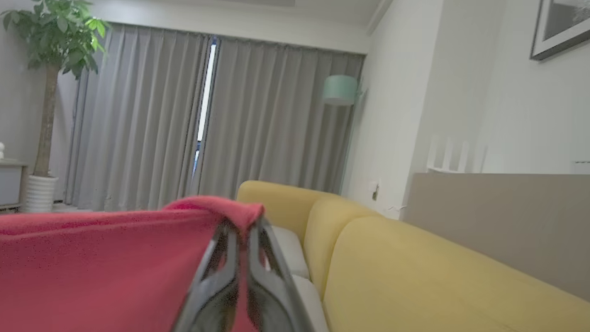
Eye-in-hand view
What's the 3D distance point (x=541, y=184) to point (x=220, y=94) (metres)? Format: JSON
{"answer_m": 3.17}
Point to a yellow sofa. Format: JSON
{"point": [481, 312]}
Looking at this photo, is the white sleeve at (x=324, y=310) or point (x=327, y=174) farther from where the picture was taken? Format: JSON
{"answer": null}
